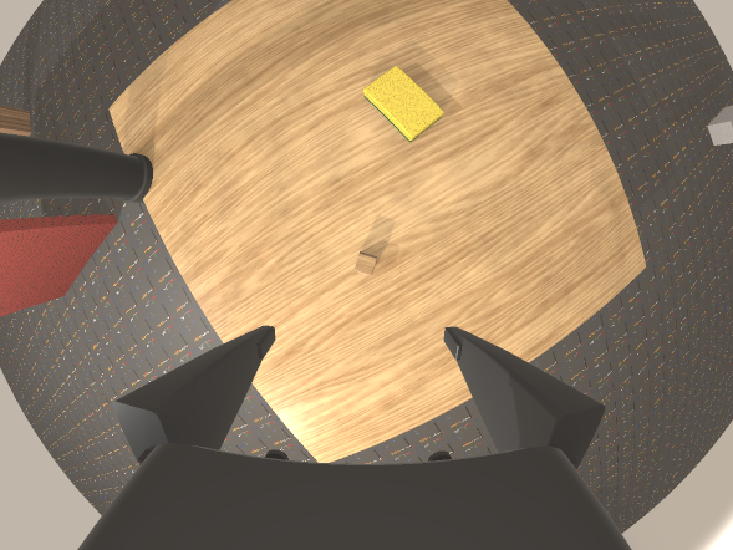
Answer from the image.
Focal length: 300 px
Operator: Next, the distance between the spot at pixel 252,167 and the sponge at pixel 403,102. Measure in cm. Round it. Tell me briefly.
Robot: Somewhere around 24 centimetres.
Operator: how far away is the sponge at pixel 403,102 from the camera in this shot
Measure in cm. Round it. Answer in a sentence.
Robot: It's roughly 37 centimetres from the lens.
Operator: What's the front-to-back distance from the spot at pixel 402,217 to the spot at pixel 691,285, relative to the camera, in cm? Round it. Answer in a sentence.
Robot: My estimate is 77 centimetres.
